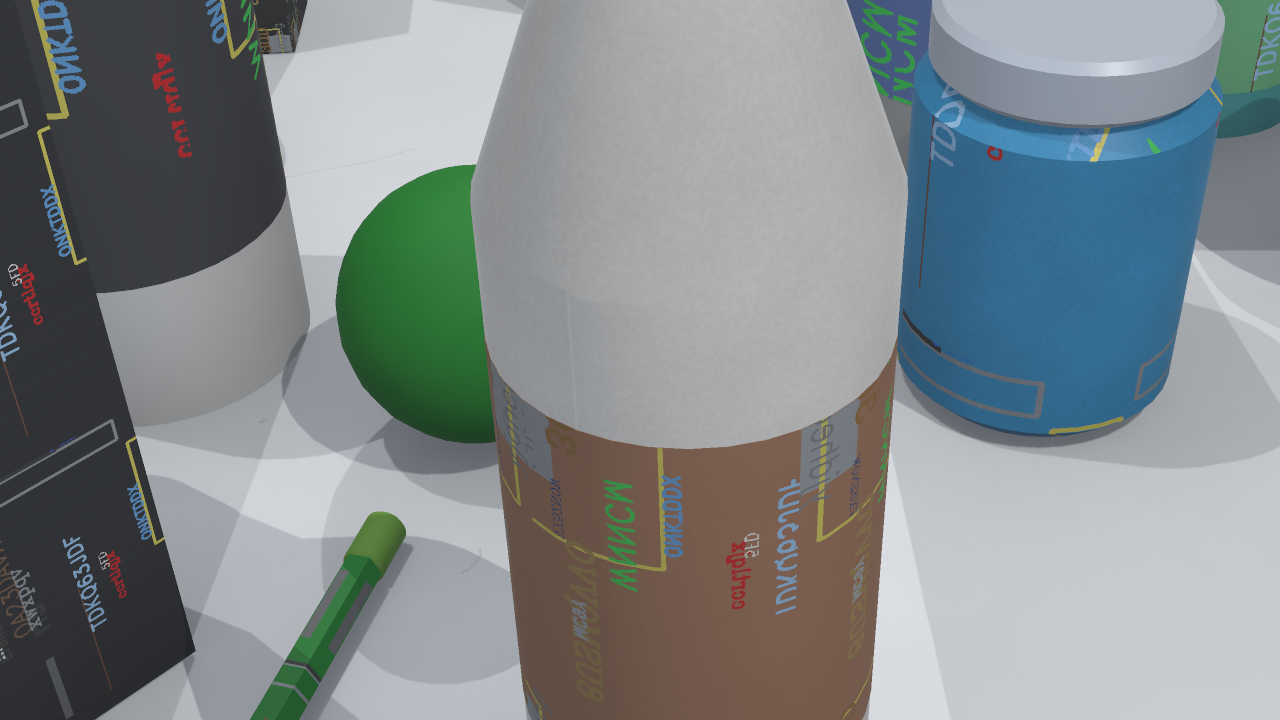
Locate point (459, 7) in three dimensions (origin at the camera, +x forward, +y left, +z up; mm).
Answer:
(592, 63, 124)

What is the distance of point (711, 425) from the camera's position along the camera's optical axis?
220 millimetres

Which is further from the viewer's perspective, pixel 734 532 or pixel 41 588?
pixel 41 588

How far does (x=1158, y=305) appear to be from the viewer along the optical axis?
1.233 ft

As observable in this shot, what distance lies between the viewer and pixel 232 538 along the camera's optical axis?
37.9cm

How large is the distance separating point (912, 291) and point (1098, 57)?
77 mm

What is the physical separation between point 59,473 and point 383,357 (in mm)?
83

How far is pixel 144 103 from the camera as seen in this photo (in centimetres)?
36.4

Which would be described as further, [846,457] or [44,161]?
[44,161]

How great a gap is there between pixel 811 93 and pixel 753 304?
2.7 centimetres

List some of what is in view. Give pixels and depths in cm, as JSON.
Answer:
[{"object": "jar", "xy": [1055, 205], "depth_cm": 35.3}]

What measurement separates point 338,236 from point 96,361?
0.179m

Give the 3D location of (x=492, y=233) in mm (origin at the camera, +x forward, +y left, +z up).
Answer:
(220, 19, 17)

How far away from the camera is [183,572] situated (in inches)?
14.61

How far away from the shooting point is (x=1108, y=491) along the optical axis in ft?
1.255

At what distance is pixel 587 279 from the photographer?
0.210 meters

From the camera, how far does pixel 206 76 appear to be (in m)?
0.373

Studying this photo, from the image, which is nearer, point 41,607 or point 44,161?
point 44,161
